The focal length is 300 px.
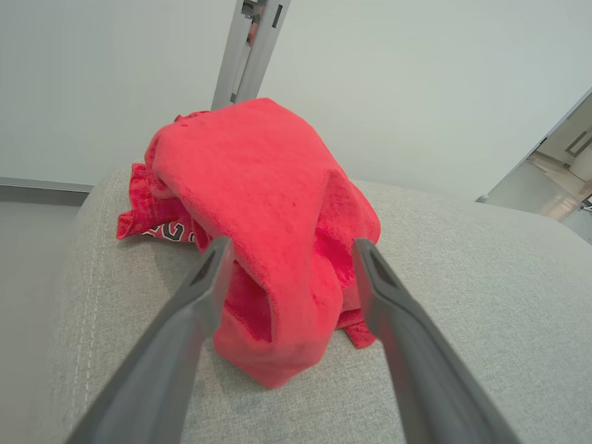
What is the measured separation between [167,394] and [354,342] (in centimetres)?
18.9

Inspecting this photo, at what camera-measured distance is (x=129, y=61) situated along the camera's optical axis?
1.563 feet

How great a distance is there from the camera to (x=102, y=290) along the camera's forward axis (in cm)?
21.3

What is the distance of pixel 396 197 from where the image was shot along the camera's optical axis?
1.509ft

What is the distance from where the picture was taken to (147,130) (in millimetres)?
565

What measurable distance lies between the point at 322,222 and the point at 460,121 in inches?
32.41

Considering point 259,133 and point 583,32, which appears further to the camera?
point 583,32

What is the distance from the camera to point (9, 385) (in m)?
0.384

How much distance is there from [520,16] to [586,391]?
2.423 ft

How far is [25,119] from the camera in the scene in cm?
47.9

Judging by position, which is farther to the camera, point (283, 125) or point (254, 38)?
point (254, 38)

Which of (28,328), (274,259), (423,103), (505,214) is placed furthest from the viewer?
(423,103)

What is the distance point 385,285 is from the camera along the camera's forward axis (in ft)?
0.283

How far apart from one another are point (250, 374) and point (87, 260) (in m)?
0.166

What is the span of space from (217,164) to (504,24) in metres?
0.801

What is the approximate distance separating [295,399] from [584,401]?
301mm

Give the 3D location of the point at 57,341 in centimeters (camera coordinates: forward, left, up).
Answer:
(20.0, 16.7, -8.4)

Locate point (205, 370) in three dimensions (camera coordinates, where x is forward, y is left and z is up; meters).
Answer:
(0.182, 0.056, -0.091)

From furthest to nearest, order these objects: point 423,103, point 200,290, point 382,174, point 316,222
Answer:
point 382,174, point 423,103, point 316,222, point 200,290

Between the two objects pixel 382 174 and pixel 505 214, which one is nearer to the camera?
pixel 505 214

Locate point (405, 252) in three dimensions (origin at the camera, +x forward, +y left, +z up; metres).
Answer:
(0.348, -0.123, -0.035)

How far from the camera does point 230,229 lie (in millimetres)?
133

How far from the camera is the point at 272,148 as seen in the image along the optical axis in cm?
19.6
